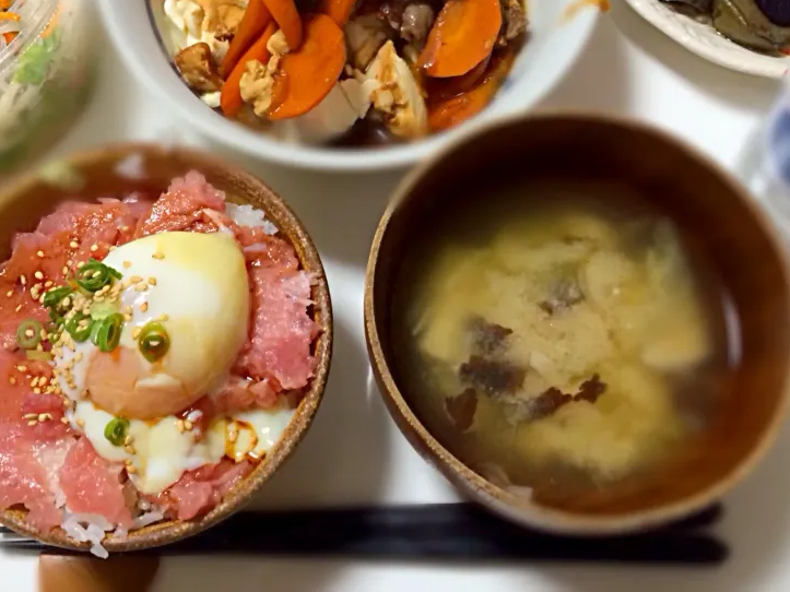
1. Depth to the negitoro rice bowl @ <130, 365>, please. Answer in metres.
The camera is 0.322 metres from the negitoro rice bowl @ <130, 365>.
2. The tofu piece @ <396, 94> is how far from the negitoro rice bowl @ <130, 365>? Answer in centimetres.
The distance is about 11.9 centimetres.
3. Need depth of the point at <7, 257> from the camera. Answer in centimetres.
Approximately 35.4 centimetres.
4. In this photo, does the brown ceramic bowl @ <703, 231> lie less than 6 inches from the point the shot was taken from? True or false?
false
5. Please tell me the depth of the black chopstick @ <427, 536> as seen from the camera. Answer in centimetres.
33.8 centimetres, roughly.
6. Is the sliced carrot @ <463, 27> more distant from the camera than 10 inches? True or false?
true
